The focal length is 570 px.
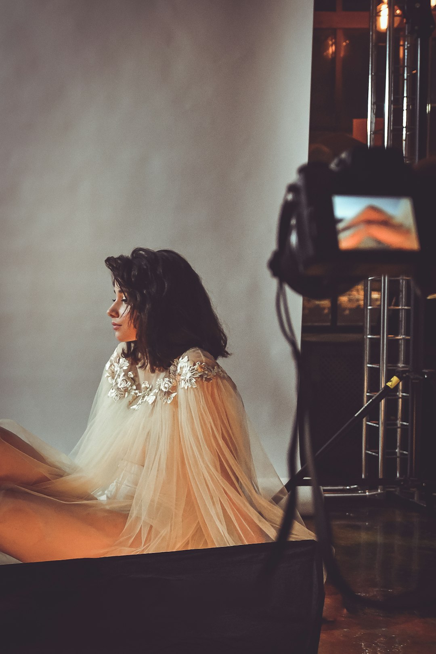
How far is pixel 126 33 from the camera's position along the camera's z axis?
9.48 feet

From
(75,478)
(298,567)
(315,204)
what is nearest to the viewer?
(315,204)

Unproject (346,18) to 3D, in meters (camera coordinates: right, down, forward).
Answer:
(1.08, -2.59, 4.81)

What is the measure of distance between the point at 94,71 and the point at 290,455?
2.77m

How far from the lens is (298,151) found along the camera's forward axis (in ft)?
9.72

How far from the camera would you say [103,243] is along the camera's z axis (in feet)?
9.54

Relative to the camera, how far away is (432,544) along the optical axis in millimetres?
2643

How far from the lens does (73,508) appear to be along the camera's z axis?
1.53 metres

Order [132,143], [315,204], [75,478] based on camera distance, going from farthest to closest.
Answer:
[132,143], [75,478], [315,204]

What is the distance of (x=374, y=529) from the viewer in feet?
9.31

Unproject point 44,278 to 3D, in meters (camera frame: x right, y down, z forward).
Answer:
(-0.87, -0.24, 2.88)

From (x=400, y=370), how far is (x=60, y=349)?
1736mm

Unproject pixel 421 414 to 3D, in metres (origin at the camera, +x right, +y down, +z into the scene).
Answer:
(1.11, 0.48, 3.12)

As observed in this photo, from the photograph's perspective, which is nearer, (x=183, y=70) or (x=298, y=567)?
(x=298, y=567)

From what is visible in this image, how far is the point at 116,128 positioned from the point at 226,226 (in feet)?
2.44

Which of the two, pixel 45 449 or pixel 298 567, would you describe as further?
pixel 45 449

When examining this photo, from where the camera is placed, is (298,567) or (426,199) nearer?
(426,199)

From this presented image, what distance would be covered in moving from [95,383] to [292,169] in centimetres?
150

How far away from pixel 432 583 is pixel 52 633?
4.63 ft

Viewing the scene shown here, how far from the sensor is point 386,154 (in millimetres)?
632

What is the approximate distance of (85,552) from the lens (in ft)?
4.94

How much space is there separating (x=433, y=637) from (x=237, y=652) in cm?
76

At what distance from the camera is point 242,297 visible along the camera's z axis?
297 cm
